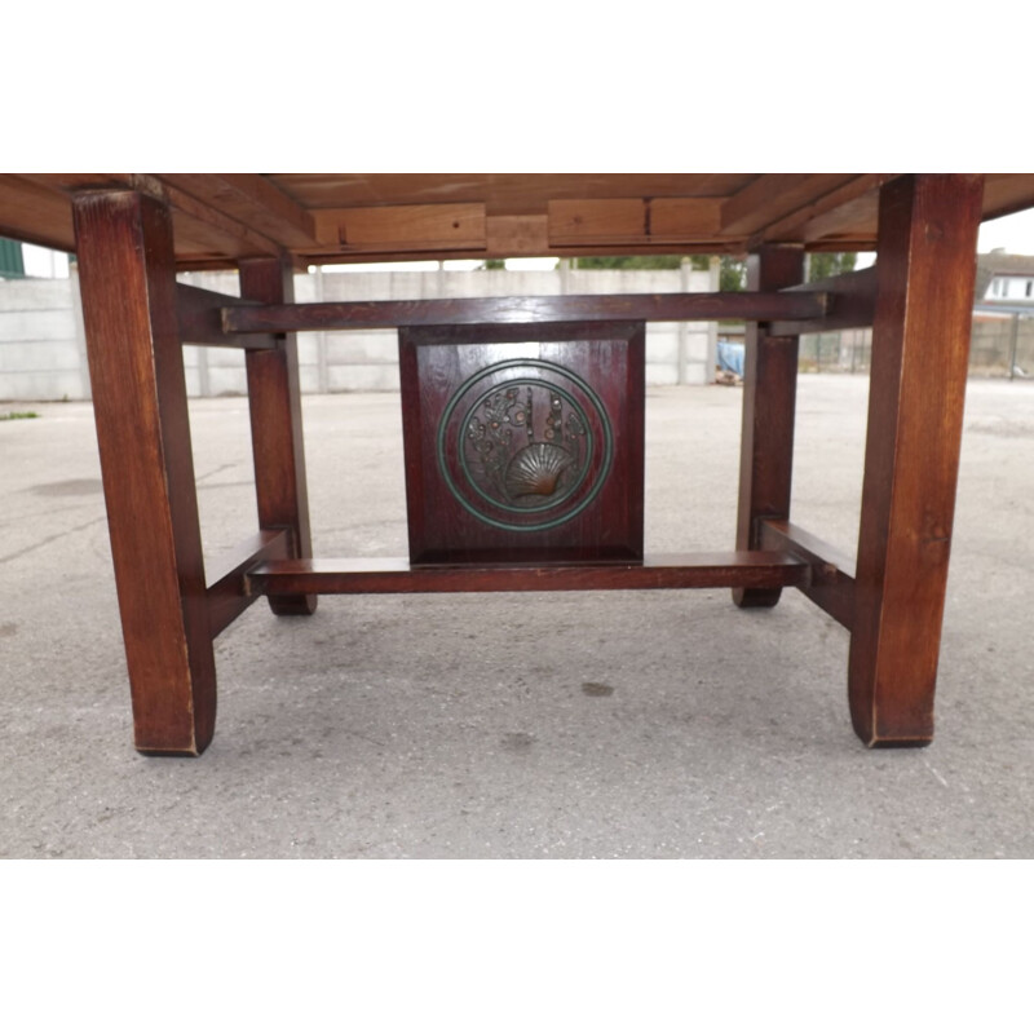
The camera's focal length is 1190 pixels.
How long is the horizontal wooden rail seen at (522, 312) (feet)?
Around 3 feet.

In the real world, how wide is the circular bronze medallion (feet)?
Around 1 foot.

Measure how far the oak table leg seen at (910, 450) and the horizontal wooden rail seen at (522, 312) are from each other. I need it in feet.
Around 2 feet.

